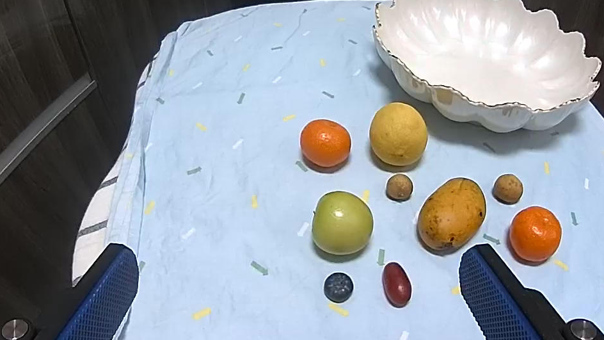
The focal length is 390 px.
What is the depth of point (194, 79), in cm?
47.1
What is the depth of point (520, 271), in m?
0.27
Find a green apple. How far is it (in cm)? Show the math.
Location: (343, 221)
Edges: (337, 255), (348, 193)
Apparent size = √((348 − 337)² + (255 − 193)²) = 63 px
Physical size ≈ 4.7 cm
Distance = focal length × physical size ÷ apparent size = 390 × 4.7 ÷ 63 = 29.1 cm
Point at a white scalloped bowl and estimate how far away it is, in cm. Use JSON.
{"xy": [496, 65], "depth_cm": 46.4}
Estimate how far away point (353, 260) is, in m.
0.29
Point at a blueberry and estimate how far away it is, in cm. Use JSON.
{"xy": [336, 285], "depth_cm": 26.6}
